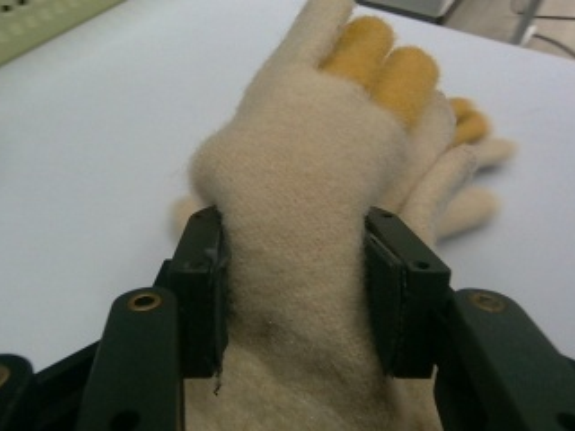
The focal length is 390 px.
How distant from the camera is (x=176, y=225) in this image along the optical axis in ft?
0.70

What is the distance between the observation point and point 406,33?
13.62 inches

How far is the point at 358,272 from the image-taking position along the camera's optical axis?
90mm

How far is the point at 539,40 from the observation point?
158.7 cm

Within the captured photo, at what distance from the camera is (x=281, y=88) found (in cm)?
10.9

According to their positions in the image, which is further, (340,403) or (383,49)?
(383,49)

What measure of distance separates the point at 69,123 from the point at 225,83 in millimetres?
120

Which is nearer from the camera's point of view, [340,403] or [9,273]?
[340,403]

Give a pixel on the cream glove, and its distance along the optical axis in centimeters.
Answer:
[308,169], 9.4 centimeters

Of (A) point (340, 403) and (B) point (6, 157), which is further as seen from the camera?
(B) point (6, 157)

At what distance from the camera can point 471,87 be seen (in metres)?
0.30

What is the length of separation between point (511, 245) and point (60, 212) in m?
0.26

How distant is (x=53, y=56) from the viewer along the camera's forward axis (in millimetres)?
326

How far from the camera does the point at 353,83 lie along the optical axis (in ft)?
0.38

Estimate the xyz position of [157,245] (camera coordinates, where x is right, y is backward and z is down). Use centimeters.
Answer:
(-7.1, -20.8, 1.6)

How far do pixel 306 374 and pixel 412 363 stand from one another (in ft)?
0.07

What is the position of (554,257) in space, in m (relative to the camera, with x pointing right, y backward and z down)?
(0.139, -0.215, 0.022)

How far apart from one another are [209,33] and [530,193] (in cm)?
28.4
